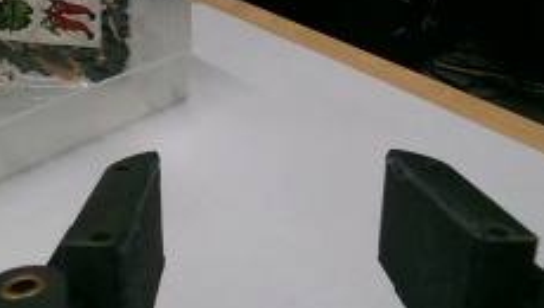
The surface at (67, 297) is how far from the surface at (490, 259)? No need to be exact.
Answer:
Approximately 2 inches.
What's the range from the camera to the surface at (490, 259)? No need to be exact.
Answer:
About 3 inches.
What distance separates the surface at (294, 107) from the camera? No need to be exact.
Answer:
Maybe 18 inches.
